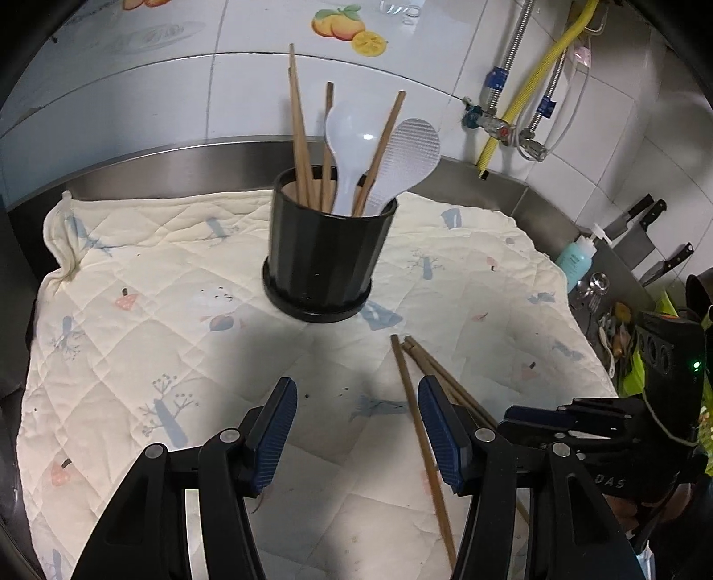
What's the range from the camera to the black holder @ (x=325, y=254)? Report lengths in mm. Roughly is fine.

The distance between the lens and the black holder @ (x=325, y=254) is 199 mm.

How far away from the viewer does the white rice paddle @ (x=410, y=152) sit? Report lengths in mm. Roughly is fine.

The white rice paddle @ (x=410, y=152) lies at roughly 210 mm from the camera.

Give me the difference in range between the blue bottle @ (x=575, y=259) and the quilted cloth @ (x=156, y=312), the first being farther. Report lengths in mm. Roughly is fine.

With the quilted cloth @ (x=156, y=312) set to zero depth, the blue bottle @ (x=575, y=259) sits at 197 mm.

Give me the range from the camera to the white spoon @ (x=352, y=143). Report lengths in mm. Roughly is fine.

The distance between the camera and the white spoon @ (x=352, y=143) comes out to 223 mm.

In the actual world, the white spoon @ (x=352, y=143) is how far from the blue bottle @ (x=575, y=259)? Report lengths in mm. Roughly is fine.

Measured in 3D, the distance from the white spoon @ (x=352, y=143) to the blue bottle @ (x=575, y=259) is 469 mm.

